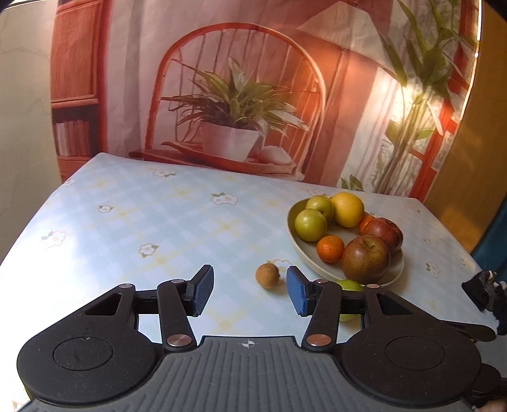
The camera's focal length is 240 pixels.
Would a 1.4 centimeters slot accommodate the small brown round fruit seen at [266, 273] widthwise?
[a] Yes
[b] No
[b]
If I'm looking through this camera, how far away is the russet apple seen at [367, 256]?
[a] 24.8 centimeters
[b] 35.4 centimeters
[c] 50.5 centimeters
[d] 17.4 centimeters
[a]
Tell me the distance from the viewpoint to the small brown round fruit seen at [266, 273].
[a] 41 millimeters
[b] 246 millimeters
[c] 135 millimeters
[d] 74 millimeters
[b]
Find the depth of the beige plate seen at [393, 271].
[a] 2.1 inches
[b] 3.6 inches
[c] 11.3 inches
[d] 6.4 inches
[c]
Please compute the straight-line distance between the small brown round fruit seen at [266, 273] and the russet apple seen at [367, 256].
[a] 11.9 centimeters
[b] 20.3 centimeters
[a]
